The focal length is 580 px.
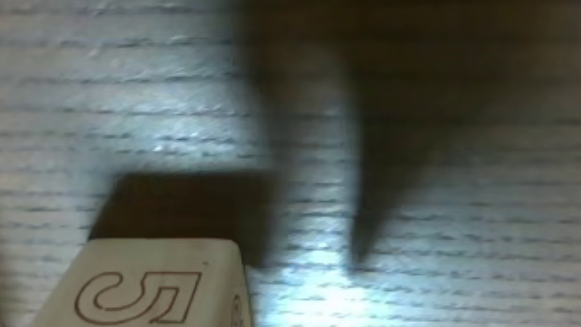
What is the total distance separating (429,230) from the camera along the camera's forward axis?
0.099 m

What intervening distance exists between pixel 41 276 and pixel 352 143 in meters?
0.067

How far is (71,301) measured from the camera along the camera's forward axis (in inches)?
3.72

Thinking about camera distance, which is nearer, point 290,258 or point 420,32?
point 420,32

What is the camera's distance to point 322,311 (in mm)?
110

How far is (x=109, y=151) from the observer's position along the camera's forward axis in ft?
0.322

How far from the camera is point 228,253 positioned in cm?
10.2

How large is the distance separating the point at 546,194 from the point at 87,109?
0.250 ft

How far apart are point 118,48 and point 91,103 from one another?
1.1cm

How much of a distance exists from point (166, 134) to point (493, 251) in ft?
0.194

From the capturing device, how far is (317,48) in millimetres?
86

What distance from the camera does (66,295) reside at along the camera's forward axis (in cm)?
9.5

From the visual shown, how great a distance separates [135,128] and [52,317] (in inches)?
1.31

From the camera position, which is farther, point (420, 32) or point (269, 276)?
point (269, 276)

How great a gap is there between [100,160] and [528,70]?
0.230 ft

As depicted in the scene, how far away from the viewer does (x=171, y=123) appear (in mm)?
94

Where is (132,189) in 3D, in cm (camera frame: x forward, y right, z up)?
(10.1, -2.8, -0.5)

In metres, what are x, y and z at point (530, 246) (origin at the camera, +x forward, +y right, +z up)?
(0.098, 0.041, -0.014)

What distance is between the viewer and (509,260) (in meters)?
0.100

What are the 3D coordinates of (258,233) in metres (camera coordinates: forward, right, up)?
(0.103, -0.006, -0.013)
